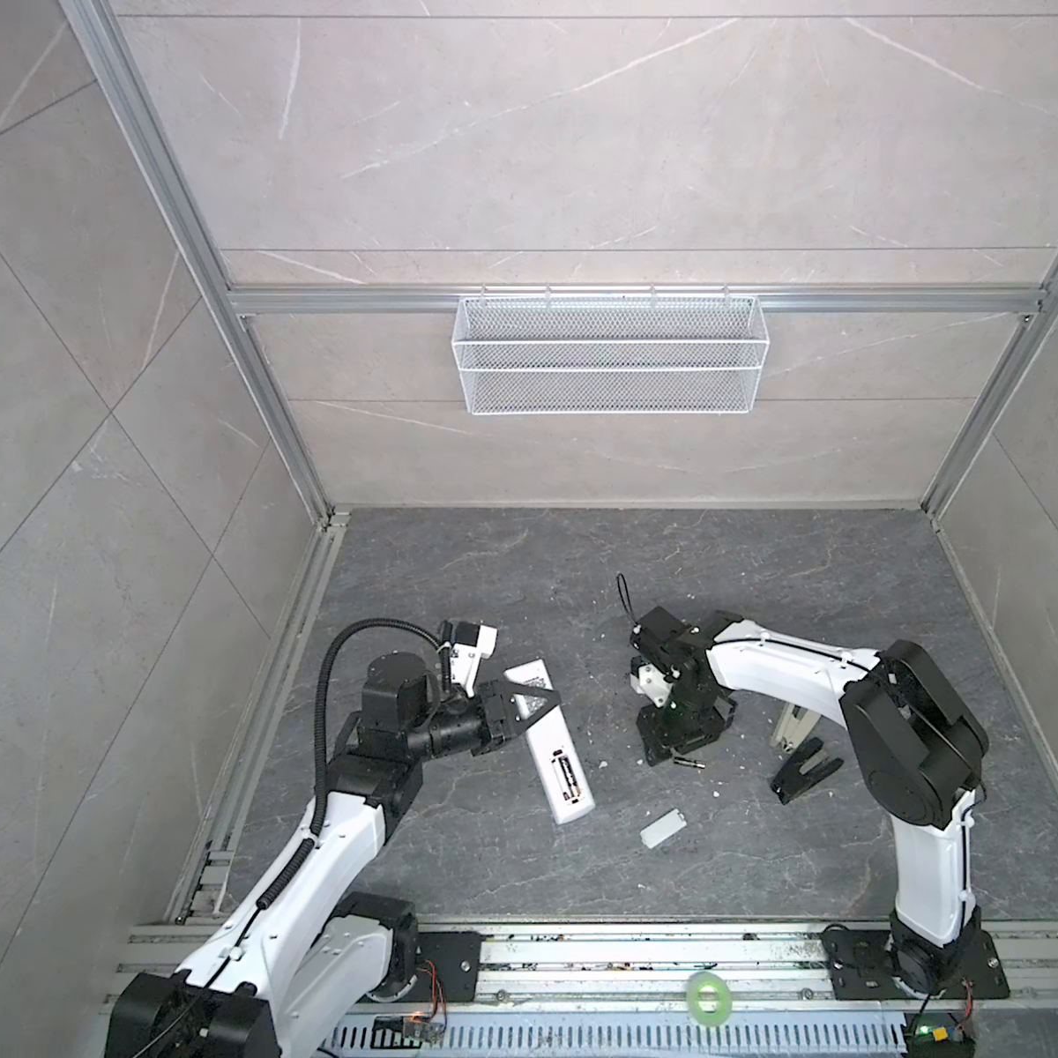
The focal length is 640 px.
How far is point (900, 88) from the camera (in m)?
0.748
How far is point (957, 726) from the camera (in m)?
0.539
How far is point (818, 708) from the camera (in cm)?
59.1
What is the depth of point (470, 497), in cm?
125.3
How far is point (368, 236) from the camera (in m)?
0.883
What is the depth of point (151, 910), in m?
0.798
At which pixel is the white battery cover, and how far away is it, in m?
(659, 830), 0.849 m
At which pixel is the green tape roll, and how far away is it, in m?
(708, 979), 0.745 m
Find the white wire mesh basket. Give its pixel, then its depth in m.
(502, 366), 0.952 m
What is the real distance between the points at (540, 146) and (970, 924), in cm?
99.4
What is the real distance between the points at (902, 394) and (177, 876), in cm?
130.4
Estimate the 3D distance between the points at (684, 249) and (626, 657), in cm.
60.4
